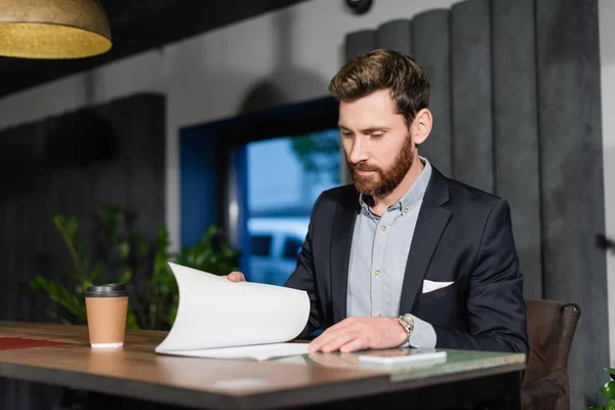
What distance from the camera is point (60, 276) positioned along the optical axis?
19.0 feet

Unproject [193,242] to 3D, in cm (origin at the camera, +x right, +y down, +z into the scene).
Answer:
(-69, 23, 510)

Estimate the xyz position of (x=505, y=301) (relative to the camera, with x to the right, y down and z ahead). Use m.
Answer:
(0.41, 0.20, 1.77)

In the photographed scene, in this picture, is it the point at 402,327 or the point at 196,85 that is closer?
the point at 402,327

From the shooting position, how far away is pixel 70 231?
4906 millimetres

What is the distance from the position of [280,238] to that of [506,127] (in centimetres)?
207

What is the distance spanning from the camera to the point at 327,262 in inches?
83.0

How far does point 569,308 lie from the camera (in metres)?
2.16

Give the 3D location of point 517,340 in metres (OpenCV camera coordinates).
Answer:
(0.43, 0.28, 1.71)

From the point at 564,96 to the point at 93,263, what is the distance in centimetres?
355

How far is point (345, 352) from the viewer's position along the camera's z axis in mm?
1430

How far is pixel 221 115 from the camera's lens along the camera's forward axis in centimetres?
482

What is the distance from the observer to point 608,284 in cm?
296

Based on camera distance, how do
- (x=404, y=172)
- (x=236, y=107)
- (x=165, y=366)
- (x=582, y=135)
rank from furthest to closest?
(x=236, y=107) > (x=582, y=135) > (x=404, y=172) > (x=165, y=366)

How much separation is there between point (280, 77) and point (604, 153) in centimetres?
194

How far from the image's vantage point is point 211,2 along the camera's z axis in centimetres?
439

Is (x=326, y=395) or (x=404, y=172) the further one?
(x=404, y=172)

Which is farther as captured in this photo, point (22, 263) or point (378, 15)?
point (22, 263)

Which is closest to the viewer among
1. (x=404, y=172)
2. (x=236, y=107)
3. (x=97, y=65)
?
(x=404, y=172)

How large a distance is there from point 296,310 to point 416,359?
373 millimetres

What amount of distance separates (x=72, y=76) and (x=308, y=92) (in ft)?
7.94

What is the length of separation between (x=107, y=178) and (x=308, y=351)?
4193 mm

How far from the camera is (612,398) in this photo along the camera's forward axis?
7.62ft
